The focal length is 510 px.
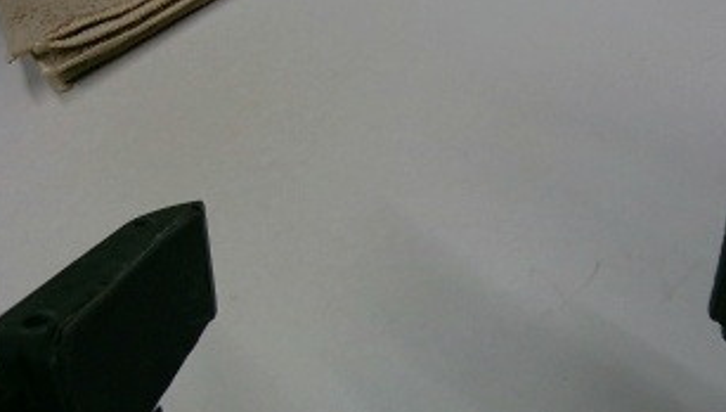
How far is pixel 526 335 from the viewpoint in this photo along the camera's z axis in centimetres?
13.4

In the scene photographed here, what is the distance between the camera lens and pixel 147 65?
0.261 meters

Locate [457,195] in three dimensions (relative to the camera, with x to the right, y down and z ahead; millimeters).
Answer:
(31, -4, 165)

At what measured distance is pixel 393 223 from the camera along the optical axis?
165 mm

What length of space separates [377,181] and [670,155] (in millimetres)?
95

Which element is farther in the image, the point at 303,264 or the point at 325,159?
the point at 325,159

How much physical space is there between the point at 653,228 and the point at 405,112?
3.77 inches

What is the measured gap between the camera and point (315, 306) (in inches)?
6.14

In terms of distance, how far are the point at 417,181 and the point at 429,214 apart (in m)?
0.014

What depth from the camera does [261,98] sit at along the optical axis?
222 mm

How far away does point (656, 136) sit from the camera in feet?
0.515

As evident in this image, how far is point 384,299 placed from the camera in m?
0.151

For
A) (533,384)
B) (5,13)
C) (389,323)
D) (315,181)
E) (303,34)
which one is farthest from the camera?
(5,13)

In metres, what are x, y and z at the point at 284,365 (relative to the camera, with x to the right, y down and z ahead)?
(-0.021, 0.044, 0.148)

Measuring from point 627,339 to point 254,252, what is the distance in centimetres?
11.5

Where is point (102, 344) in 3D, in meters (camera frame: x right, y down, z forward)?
(-0.032, 0.017, 0.067)

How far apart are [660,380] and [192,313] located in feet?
0.349

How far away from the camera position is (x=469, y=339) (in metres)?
0.137

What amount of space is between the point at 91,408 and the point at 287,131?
0.491ft

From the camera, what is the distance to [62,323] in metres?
0.062

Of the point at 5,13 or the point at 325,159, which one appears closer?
the point at 325,159

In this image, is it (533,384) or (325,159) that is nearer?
(533,384)

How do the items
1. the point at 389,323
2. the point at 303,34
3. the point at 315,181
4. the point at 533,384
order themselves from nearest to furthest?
the point at 533,384 < the point at 389,323 < the point at 315,181 < the point at 303,34
